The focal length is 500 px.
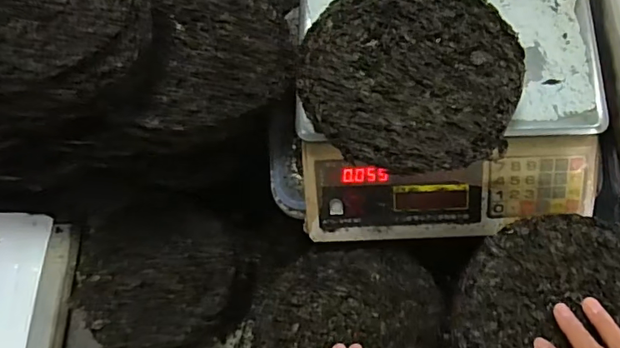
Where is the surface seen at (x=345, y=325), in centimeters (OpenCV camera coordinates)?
(4.3, 16.6, 56.2)

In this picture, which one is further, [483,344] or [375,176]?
[375,176]

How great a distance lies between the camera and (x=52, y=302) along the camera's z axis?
2.564ft

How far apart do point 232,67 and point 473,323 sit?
0.374 metres

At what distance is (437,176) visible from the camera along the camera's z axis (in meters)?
0.535

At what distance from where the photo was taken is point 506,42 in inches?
17.13

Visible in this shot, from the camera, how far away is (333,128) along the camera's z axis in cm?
45.1

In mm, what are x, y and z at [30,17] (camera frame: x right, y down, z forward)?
(-256, -150, 529)

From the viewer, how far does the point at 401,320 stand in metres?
0.543

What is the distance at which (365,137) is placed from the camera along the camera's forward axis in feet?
1.426

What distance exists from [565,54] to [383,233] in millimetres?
283

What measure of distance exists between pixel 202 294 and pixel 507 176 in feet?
1.362

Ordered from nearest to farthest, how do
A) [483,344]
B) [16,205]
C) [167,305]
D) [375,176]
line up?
1. [483,344]
2. [375,176]
3. [167,305]
4. [16,205]

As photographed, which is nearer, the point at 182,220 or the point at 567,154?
the point at 567,154

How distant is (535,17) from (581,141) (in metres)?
0.146

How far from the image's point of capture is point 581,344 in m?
0.384

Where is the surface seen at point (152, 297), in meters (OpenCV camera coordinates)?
(-0.191, 0.155, 0.700)

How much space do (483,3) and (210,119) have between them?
31.1 centimetres

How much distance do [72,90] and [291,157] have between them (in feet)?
0.774

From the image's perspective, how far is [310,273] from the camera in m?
0.598

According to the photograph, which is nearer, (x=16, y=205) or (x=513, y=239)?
(x=513, y=239)

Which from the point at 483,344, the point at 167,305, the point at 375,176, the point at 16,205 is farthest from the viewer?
the point at 16,205

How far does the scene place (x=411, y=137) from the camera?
1.412 feet
